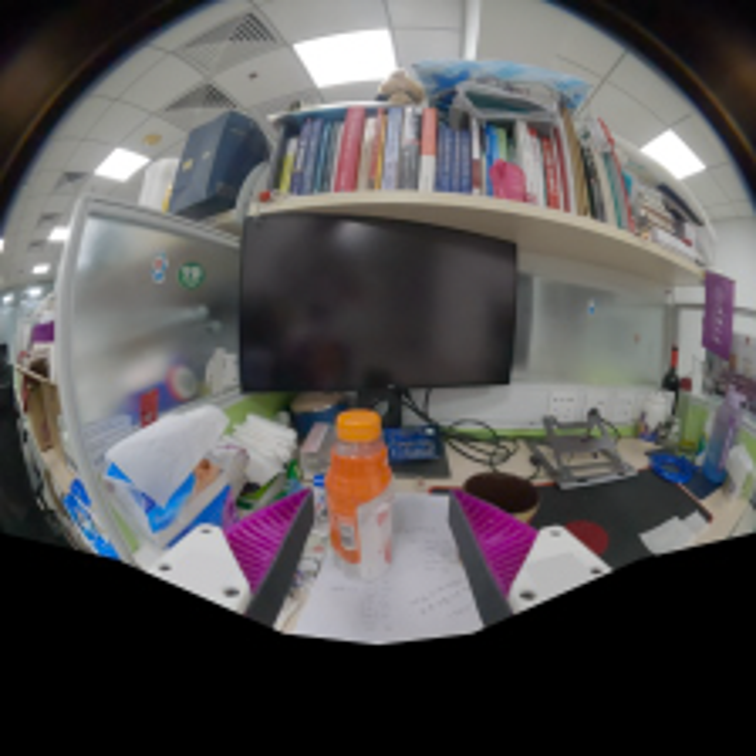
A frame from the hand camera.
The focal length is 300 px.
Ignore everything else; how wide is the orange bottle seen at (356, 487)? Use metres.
about 0.050 m
